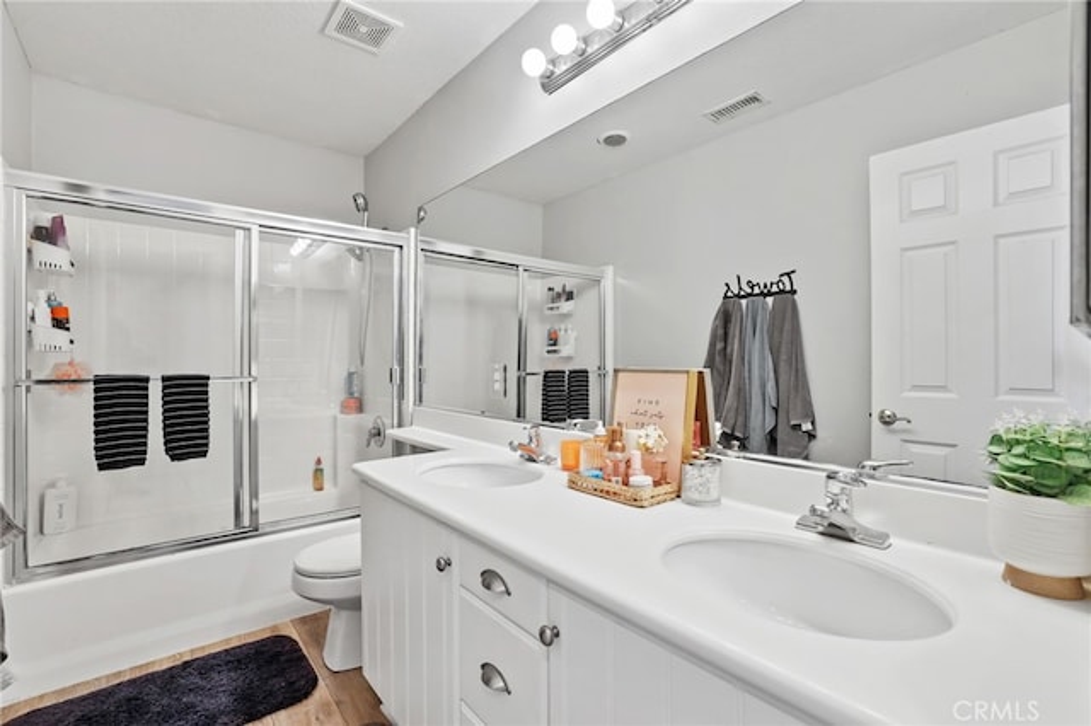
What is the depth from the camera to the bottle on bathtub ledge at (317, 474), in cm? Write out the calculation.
Opposite edges: (318, 456), (318, 492)
Physical span across the line of sight ≈ 20.8 cm
Span in the image = 492 − 456 = 36 px
Focal length ≈ 510 px
Distance from the camera = focal length × physical span ÷ span in the image = 510 × 20.8 ÷ 36 = 294.7 cm
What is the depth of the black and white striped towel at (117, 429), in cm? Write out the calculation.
Opposite edges: (121, 374), (121, 470)
Physical span across the line of sight ≈ 37.3 cm
Span in the image = 470 − 374 = 96 px
Distance from the camera = focal length × physical span ÷ span in the image = 510 × 37.3 ÷ 96 = 198.2 cm
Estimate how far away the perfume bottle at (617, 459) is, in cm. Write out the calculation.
Opposite edges: (616, 424), (615, 483)
Physical span across the line of sight ≈ 14.6 cm
Span in the image = √((616 − 615)² + (483 − 424)²) = 59 px
Distance from the camera = focal length × physical span ÷ span in the image = 510 × 14.6 ÷ 59 = 126.2 cm
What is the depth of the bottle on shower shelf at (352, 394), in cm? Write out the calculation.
Opposite edges: (351, 370), (351, 414)
Physical span across the line of sight ≈ 25.0 cm
Span in the image = 414 − 370 = 44 px
Distance from the camera = focal length × physical span ÷ span in the image = 510 × 25.0 ÷ 44 = 289.8 cm
